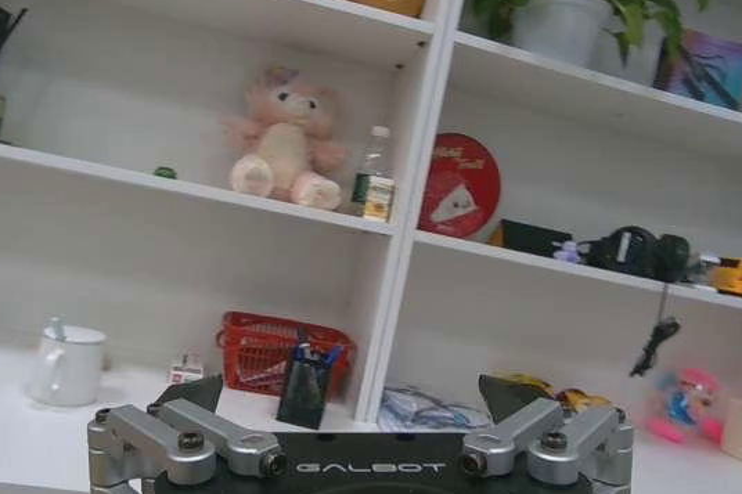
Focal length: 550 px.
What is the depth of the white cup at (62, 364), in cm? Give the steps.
Actual span ≈ 8.6 cm
Edge pixels: (38, 360), (100, 372)
Span in pixels = √((100 − 38)² + (372 − 360)²) = 63 px
Depth = focal length × actual span / span in pixels = 550 × 8.6 / 63 = 75.1 cm
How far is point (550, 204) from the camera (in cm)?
122.3
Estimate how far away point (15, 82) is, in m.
1.035
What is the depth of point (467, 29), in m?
1.117
